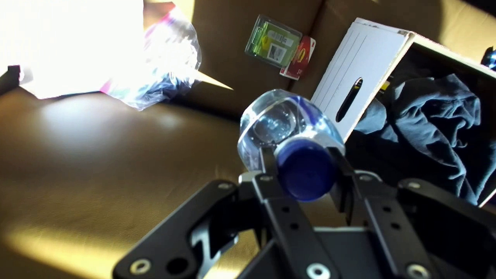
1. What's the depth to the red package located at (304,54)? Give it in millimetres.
Roughly 747mm
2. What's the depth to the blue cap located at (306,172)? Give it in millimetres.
Roughly 150mm
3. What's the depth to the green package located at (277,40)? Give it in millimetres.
Roughly 712mm
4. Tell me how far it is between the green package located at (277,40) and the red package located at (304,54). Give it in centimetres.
Roughly 8.6cm
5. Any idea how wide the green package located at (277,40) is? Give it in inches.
Roughly 4.9in
